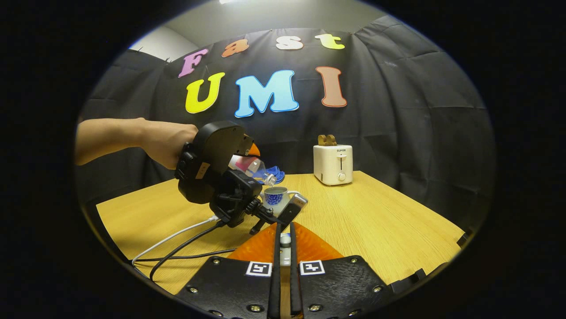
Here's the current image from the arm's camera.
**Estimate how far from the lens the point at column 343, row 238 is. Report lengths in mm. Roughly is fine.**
It's roughly 209 mm from the lens.

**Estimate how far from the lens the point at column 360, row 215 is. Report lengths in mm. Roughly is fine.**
It's roughly 278 mm from the lens.

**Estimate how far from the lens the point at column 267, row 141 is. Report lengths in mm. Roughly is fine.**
It's roughly 730 mm from the lens.

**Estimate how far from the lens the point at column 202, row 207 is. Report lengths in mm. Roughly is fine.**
It's roughly 364 mm from the lens.

